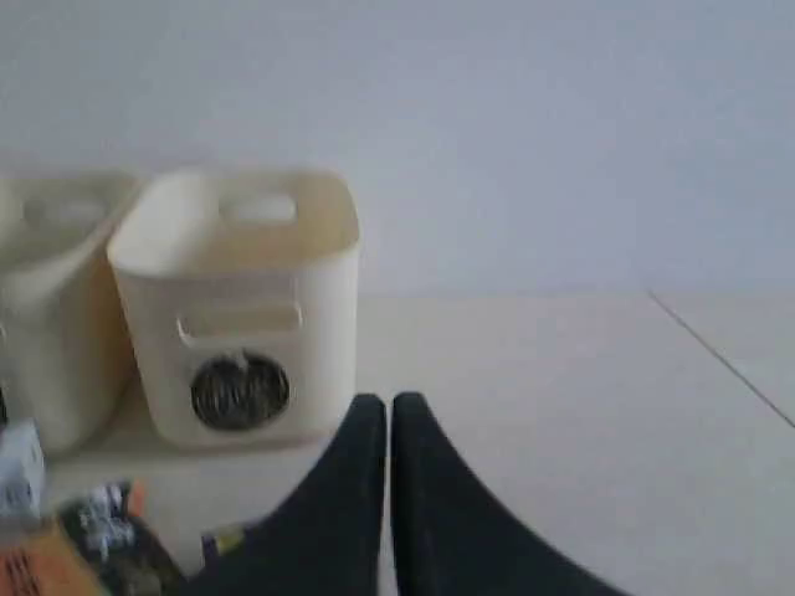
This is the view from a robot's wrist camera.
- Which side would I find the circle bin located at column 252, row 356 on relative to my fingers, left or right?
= left
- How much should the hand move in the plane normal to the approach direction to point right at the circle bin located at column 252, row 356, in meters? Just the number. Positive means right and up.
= (-0.095, -0.132)
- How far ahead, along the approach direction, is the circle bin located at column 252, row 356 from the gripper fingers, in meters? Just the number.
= 0.277
